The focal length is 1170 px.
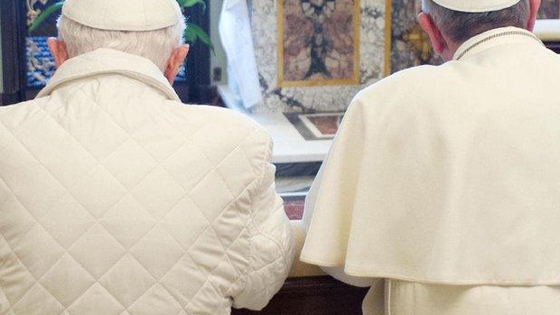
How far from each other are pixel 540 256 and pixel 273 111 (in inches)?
233

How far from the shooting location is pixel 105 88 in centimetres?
206

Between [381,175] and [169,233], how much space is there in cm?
44

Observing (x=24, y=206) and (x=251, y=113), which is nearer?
(x=24, y=206)

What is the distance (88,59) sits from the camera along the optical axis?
2.10 metres

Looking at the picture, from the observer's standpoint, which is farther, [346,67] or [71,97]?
[346,67]

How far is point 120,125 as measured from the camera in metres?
2.02

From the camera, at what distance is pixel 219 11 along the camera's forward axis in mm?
8938

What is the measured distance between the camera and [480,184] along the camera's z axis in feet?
7.06

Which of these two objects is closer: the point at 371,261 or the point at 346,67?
the point at 371,261

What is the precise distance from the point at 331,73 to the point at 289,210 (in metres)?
2.15

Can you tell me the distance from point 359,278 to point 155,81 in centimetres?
57

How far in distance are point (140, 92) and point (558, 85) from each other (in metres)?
0.77

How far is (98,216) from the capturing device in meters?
1.97

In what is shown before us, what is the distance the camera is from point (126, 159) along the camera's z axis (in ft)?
6.53

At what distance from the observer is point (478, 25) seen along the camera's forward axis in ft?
7.53

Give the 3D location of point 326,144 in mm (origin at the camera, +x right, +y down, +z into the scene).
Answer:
(283, -77, 7129)

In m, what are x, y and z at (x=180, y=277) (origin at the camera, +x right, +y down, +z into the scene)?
(-0.17, 0.20, 2.01)

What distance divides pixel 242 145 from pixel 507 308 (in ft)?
1.89

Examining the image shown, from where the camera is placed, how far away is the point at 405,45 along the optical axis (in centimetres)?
816

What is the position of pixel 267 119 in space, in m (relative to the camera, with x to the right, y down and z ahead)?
(-0.08, -0.25, 7.84)
